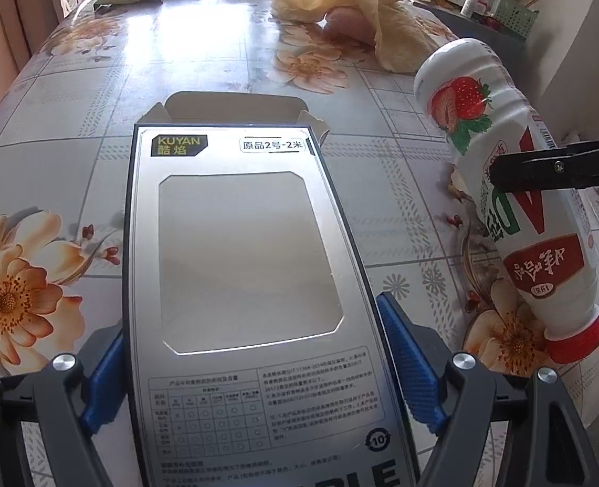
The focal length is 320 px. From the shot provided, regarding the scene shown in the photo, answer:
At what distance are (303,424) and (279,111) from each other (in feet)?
0.424

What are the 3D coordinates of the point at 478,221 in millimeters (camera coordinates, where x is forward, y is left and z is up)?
(191, -119, 12)

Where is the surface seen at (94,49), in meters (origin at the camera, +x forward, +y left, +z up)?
(0.221, 0.193, 0.183)

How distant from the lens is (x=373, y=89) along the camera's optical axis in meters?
0.246

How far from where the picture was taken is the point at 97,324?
4.68 inches

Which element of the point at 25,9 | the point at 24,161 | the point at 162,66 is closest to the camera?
the point at 24,161

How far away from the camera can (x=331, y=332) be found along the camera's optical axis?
0.306 feet

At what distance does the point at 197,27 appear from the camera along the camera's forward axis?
0.862 feet

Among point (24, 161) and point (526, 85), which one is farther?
point (526, 85)

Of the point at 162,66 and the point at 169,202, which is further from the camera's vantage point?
the point at 162,66

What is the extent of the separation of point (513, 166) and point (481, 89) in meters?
0.045

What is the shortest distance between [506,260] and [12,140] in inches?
12.94

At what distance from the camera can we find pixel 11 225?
12.7 cm

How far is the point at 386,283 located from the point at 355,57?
228mm

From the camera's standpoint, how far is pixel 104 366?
0.068m

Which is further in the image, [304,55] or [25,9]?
[25,9]

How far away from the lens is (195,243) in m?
0.097

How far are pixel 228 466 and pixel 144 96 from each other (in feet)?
0.744

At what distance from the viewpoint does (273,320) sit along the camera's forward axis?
9.1cm

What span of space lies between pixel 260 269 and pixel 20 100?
262 millimetres

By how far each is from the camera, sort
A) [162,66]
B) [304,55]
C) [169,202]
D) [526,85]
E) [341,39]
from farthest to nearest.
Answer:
[526,85] → [341,39] → [304,55] → [162,66] → [169,202]

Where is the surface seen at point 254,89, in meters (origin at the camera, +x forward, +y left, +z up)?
(0.216, 0.032, 0.113)

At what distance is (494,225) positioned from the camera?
15.0 cm
